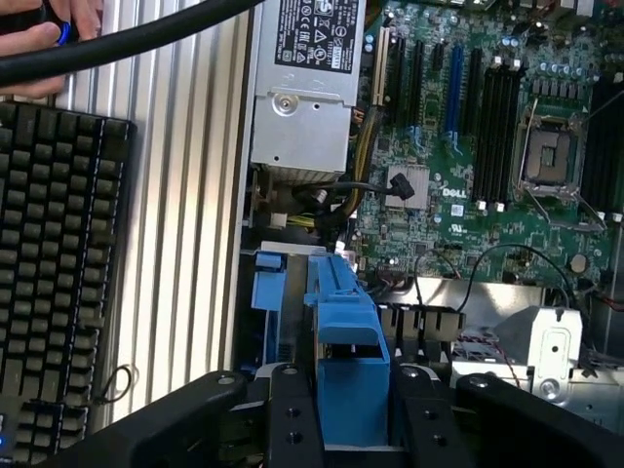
If I'm looking through this camera, how far away is the surface at (56, 209) (inches)? No need to be exact. -> About 15 inches.
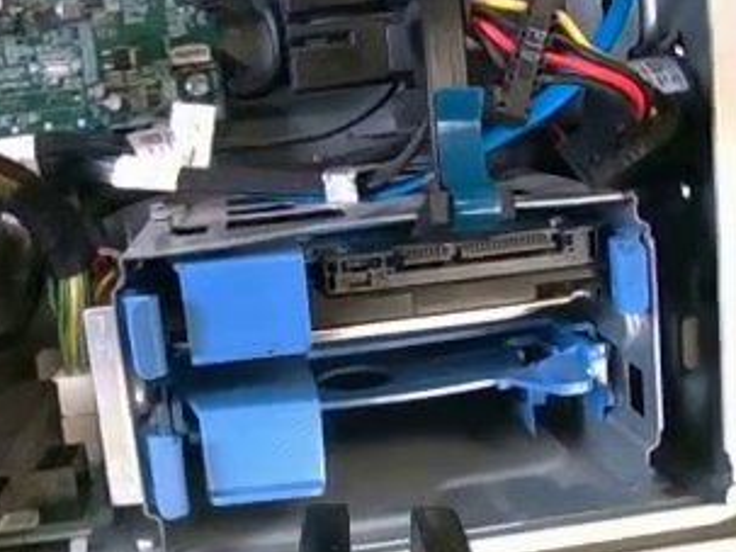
If I'm looking through this camera, how far away is the surface at (265, 271) (inches)? No need to be exact. -> About 8 inches.
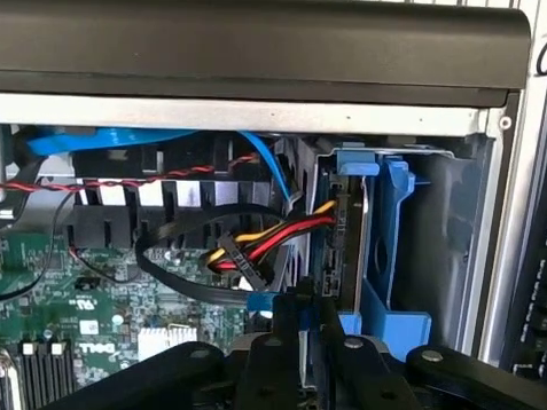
If I'm looking through this camera, how far away is the disk at (329, 251) (inches)? No need to be exact. -> About 8 inches.
